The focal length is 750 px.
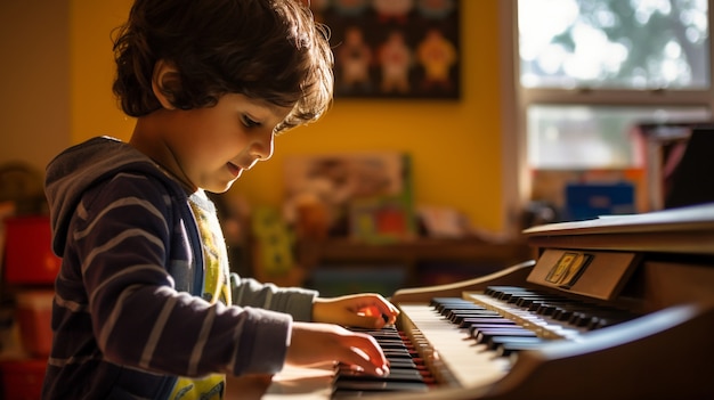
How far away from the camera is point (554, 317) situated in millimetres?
1000

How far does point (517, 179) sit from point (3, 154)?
2844mm

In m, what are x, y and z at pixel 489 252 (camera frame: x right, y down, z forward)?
(0.71, 0.28, 3.97)

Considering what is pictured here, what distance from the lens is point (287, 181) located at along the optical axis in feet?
13.3

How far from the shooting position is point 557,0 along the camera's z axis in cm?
438

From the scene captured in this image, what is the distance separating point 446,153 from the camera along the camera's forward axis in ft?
13.8

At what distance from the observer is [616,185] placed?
154 inches

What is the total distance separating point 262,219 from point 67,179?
280cm

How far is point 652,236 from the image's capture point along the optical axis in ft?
2.95

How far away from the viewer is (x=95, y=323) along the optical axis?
0.85 meters

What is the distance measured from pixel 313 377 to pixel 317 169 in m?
3.20

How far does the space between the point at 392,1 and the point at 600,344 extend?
376 centimetres

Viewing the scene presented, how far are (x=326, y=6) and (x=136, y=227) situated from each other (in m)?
3.41

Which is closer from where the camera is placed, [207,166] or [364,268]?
[207,166]

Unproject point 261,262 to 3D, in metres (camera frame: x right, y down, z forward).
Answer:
(-0.48, 0.31, 3.74)

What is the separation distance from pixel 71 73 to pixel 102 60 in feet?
3.08

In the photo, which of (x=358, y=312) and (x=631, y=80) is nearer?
(x=358, y=312)

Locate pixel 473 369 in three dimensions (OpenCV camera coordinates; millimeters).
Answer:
(123, 178, 783)

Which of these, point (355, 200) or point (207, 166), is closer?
point (207, 166)

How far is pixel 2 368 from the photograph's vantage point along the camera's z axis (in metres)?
3.28

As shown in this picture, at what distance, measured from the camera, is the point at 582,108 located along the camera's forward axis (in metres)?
4.40
